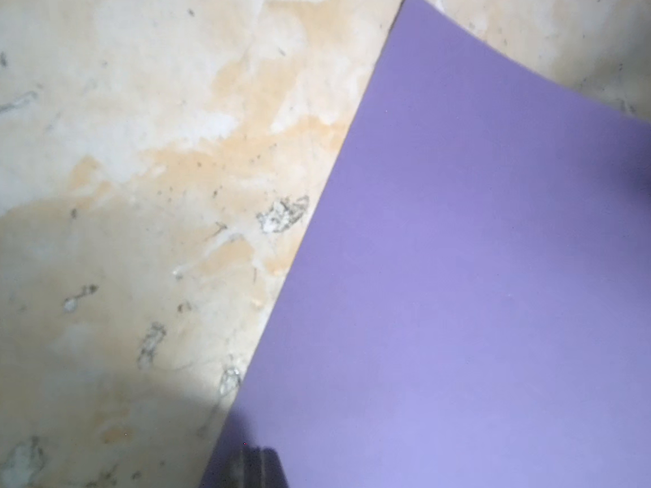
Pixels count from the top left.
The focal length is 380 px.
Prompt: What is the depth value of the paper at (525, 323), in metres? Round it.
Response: About 0.14 metres from the camera.

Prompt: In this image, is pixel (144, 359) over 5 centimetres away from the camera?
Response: Yes.

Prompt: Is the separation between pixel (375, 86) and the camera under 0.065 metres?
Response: No.

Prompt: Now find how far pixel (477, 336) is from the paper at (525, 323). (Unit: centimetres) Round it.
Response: It comes to 2 centimetres.

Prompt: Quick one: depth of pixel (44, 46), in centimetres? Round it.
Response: Close to 7 centimetres.

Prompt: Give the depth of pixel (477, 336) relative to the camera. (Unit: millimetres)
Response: 127 millimetres, roughly.

